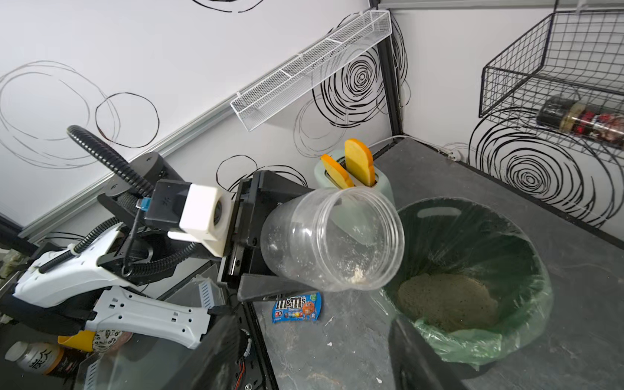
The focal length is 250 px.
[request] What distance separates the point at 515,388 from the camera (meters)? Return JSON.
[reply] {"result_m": 0.417}
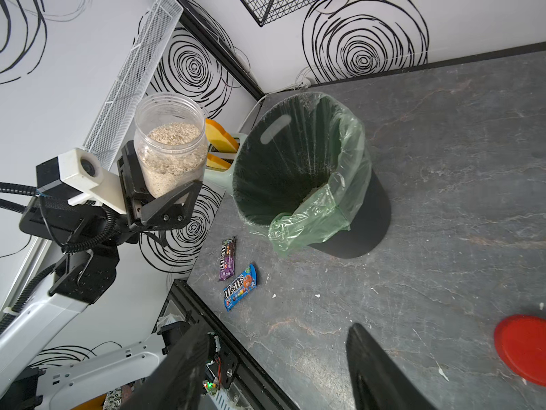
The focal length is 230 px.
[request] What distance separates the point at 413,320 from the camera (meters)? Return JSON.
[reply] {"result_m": 0.365}
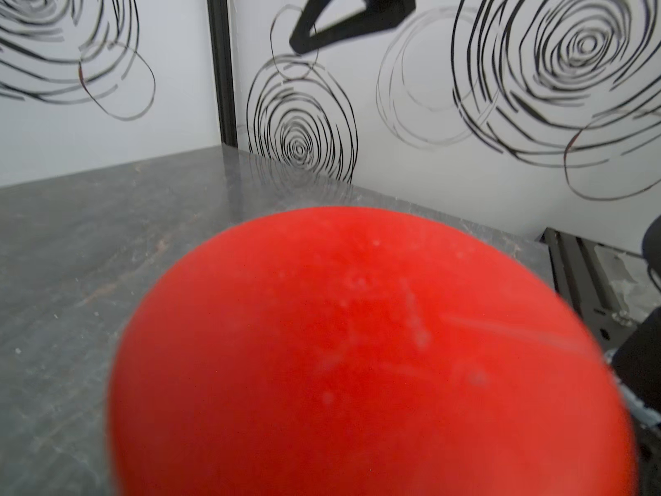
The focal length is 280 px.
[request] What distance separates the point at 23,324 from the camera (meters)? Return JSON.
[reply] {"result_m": 0.226}
